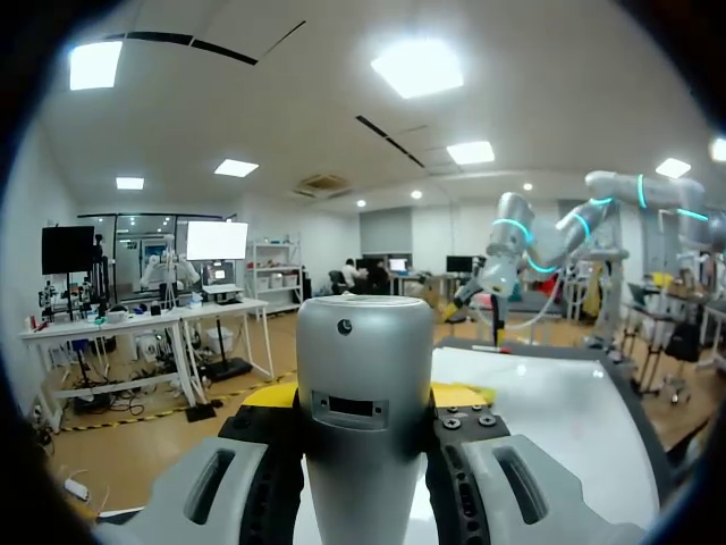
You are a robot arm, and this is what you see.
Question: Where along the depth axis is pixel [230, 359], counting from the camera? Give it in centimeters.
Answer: ~219.5 centimeters

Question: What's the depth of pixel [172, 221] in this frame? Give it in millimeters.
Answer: ~3888 millimeters

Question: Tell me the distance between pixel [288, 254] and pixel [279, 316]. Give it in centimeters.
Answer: ~139.2 centimeters

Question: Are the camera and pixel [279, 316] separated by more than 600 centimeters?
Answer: No

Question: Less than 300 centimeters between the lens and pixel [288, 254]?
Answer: No

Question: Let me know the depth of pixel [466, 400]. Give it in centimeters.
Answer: ~7.8 centimeters

